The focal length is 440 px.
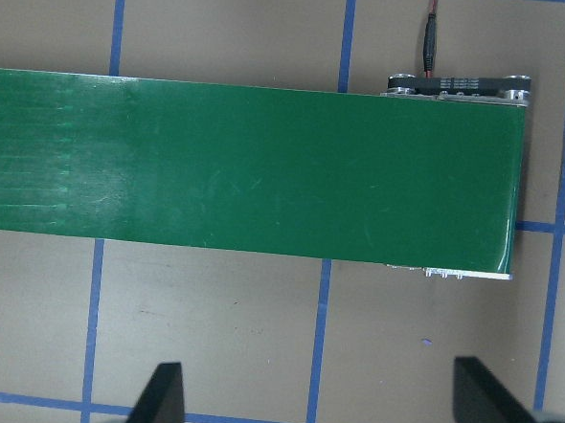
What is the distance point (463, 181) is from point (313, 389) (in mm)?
260

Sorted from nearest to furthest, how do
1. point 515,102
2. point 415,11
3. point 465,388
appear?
point 465,388 → point 515,102 → point 415,11

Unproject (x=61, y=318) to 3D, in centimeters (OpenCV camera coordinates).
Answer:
(-23.5, 11.4, 47.4)

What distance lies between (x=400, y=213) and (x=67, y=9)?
39.9 cm

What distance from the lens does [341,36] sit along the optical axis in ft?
1.485

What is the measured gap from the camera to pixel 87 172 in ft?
1.310

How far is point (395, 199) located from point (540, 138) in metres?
0.185

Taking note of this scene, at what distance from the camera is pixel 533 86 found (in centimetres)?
44.8

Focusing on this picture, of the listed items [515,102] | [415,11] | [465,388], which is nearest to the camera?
[465,388]

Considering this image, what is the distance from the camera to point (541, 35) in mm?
446

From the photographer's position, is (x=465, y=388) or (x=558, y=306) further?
(x=558, y=306)

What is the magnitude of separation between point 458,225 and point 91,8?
0.426 m

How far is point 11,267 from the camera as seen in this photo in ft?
1.554

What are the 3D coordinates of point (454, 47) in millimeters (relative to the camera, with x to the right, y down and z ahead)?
(176, -168, 449)

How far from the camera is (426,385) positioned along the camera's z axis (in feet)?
1.525

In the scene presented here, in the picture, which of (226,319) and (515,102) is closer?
(515,102)

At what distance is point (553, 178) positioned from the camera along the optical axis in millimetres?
451

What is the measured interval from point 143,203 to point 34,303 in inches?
7.51

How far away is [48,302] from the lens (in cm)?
47.4

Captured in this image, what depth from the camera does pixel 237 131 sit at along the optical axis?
1.293 feet

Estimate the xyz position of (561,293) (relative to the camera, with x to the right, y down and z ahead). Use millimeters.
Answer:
(288, 84, 456)

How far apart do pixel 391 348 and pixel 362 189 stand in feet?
0.599
